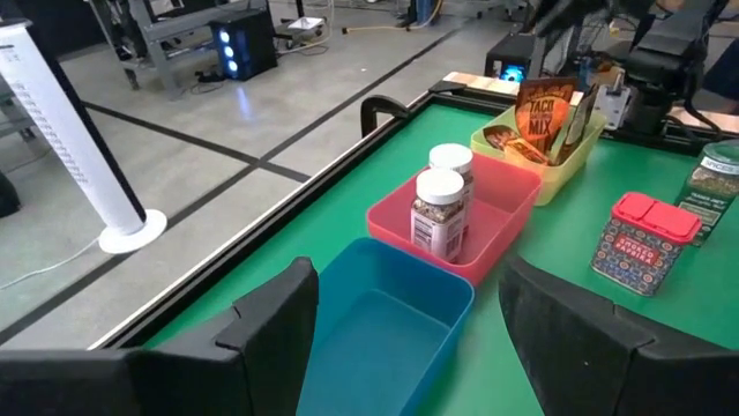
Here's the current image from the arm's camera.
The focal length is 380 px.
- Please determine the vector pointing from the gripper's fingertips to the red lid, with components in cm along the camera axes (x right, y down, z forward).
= (28.0, -1.4, 26.6)
